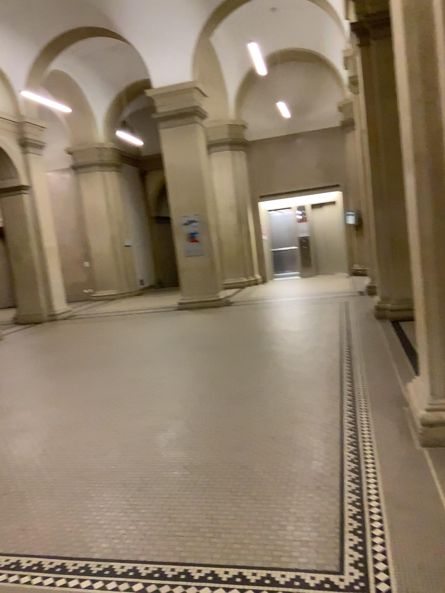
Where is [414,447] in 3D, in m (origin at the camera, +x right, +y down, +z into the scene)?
(1.23, 1.00, 3.12)

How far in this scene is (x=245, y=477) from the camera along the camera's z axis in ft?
9.74

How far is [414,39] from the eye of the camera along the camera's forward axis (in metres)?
3.00

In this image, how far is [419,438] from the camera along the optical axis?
3.23m

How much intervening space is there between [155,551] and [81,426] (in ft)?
6.50

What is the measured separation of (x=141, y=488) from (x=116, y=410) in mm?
1548

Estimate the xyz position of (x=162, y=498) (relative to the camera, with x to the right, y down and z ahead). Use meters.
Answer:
(-0.34, 1.20, 2.83)

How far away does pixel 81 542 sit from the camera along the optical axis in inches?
98.0

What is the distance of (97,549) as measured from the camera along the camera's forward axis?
7.91 feet

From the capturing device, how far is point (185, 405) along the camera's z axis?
4395 mm

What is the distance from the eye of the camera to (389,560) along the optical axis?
2105mm

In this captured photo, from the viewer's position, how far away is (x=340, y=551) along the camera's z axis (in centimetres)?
220

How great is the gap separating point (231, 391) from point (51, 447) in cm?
168

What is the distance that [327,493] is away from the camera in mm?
2684

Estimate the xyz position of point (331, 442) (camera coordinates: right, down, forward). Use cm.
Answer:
(74, 102, 330)
